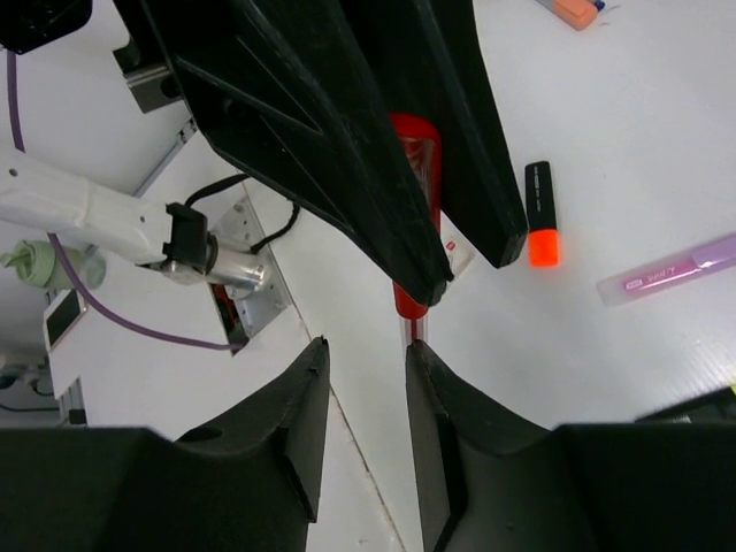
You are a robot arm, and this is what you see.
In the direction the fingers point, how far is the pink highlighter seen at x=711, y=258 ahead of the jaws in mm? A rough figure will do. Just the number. 163
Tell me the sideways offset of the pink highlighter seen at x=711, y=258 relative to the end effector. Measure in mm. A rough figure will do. right by 270
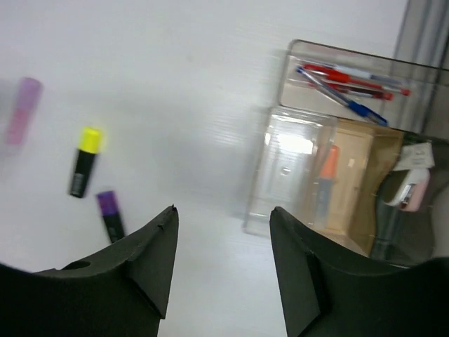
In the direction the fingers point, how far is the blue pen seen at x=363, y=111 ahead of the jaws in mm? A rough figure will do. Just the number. 217
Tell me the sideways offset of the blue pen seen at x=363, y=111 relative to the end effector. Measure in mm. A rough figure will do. right by 184
